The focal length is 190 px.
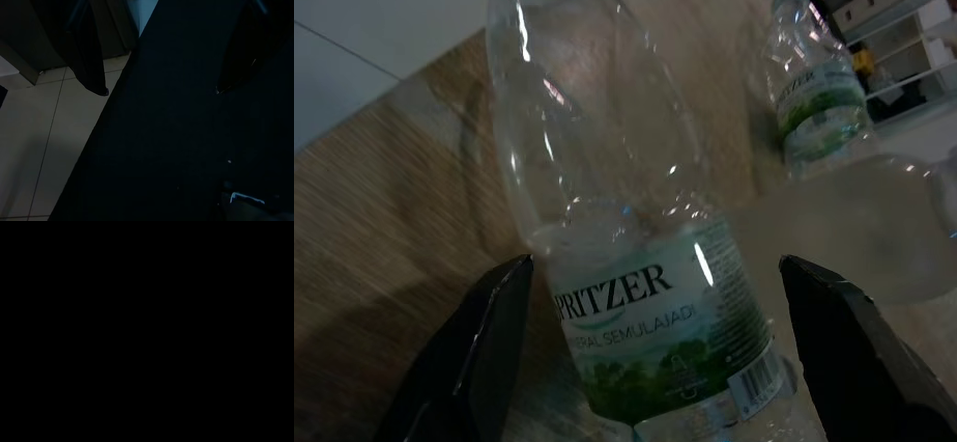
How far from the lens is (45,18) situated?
64mm

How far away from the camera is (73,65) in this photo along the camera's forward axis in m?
0.079

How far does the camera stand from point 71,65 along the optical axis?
0.081 meters

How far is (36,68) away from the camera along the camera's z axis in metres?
0.957

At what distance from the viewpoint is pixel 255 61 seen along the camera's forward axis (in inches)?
3.02
